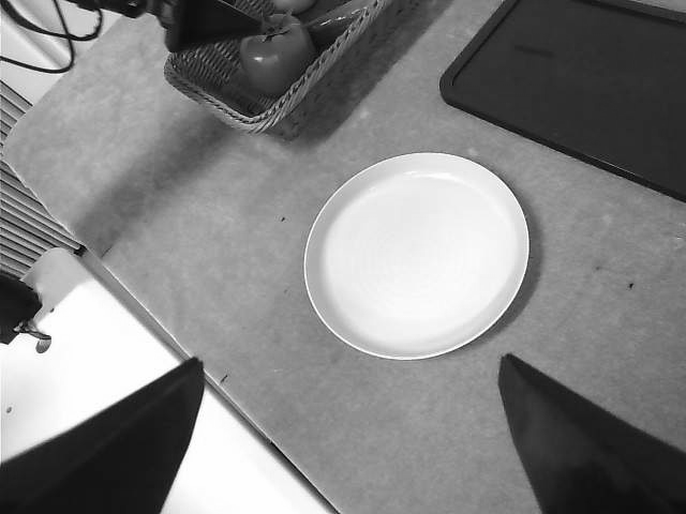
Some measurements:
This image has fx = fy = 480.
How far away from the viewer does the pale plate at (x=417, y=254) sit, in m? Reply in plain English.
Roughly 0.405m.
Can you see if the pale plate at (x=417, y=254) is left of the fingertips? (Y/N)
N
